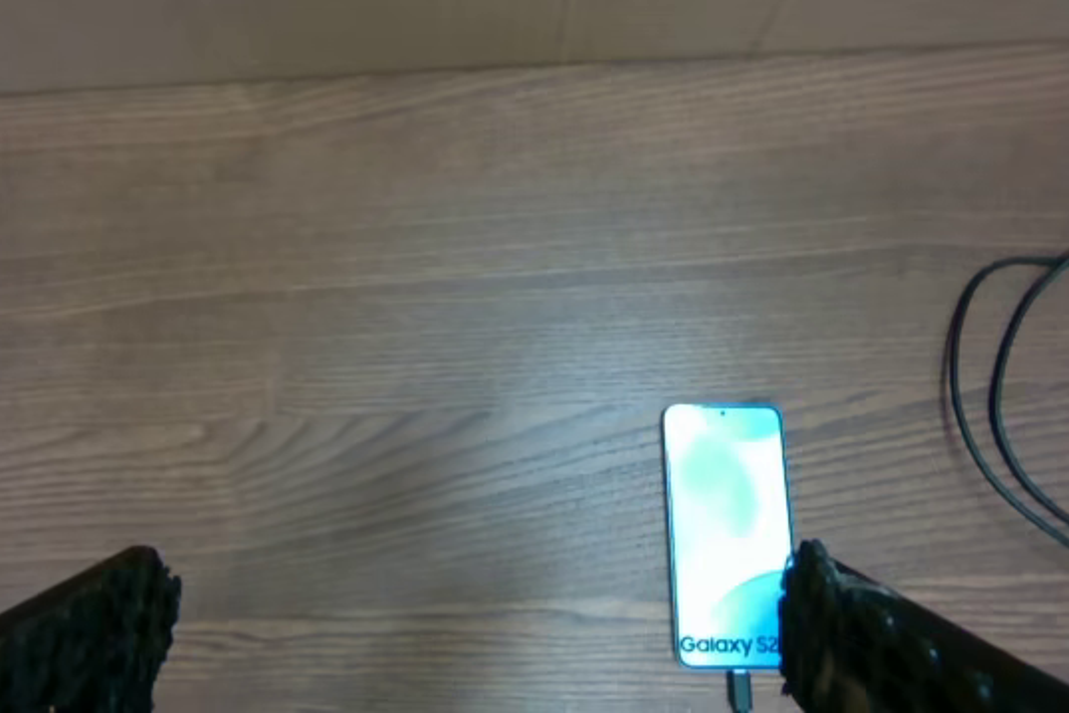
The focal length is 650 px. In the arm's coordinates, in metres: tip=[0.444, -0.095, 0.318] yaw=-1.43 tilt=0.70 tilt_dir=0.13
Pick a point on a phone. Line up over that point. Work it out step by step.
Phone: at (725, 437)
Going straight down, the gripper lands at: (475, 535)
Offset right in the image ≈ 0.158 m
Offset up in the image ≈ 0.061 m
Image right, in the arm's axes = (cos(yaw), sin(yaw)) = (cos(-1.43), sin(-1.43)) = (0.140, -0.990)
Image up, in the arm's axes = (-sin(yaw), cos(yaw)) = (0.990, 0.140)
Move = offset right · image right + offset up · image up = 0.158 · (0.140, -0.990) + 0.061 · (0.990, 0.140) = (0.083, -0.148) m
Target = tip + move = (0.444, -0.095) + (0.083, -0.148) = (0.527, -0.243) m
Length of the move = √(0.083² + (-0.148)²) = 0.170 m
Lined up already (within 0.02 m)? 0.170 ≥ 0.02, so no
